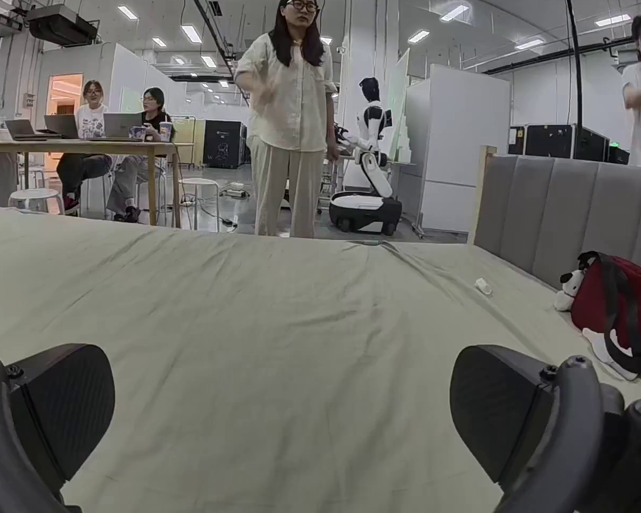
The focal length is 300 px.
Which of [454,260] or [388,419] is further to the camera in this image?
[454,260]

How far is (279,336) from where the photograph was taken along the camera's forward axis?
0.466 metres

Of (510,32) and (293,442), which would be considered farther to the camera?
(510,32)

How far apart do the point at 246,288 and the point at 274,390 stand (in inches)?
11.22

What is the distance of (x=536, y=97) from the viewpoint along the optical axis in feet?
17.235

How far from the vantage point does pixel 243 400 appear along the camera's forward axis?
1.082ft

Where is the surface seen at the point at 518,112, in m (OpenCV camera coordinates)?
(5.037, -3.217, 5.930)

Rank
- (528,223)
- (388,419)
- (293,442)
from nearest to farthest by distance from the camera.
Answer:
(293,442), (388,419), (528,223)

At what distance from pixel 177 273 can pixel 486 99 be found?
3.263 m

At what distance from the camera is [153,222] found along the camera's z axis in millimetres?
1635

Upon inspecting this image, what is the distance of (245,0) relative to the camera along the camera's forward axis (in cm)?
503.3

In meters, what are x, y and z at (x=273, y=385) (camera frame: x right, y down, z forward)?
(-0.055, 0.164, 0.364)

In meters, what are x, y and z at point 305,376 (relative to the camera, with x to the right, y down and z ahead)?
(-0.017, 0.160, 0.389)

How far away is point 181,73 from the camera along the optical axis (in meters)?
6.489

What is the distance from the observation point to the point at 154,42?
544.3 centimetres

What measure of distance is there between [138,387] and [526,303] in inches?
29.96

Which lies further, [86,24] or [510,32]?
[510,32]

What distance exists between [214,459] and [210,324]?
0.247 meters

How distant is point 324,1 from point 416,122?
170.26 inches

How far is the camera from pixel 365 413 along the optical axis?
1.100 feet

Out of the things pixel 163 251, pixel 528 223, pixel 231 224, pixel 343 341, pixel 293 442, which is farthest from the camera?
pixel 231 224

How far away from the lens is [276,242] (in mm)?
907

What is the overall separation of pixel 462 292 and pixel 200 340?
0.565 metres
